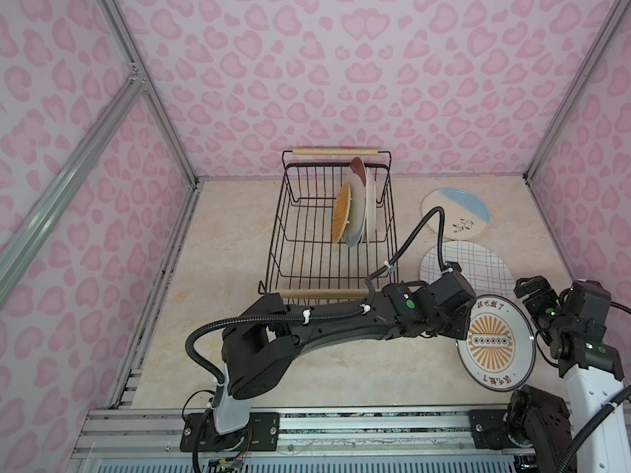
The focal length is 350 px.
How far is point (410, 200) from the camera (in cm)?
116.8
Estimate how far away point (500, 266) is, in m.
0.995
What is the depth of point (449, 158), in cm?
121.9
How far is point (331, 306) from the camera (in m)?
0.517
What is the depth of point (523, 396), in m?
0.679
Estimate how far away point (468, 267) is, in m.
0.994
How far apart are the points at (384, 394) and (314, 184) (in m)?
0.601
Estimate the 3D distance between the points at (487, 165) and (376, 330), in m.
0.898
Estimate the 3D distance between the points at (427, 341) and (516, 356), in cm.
19.8
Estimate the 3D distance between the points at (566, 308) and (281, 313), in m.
0.509
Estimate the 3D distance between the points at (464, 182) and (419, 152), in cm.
19.5
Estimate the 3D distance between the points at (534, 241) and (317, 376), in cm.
73.7
